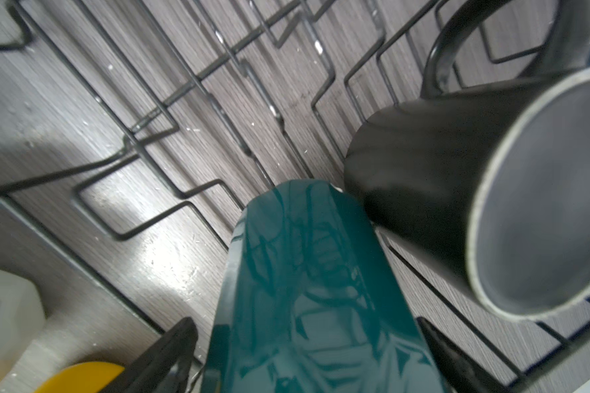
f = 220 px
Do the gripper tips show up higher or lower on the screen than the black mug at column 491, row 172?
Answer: Lower.
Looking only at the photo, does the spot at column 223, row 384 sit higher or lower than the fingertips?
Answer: Lower.
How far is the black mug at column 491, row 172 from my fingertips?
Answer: Approximately 84 millimetres.
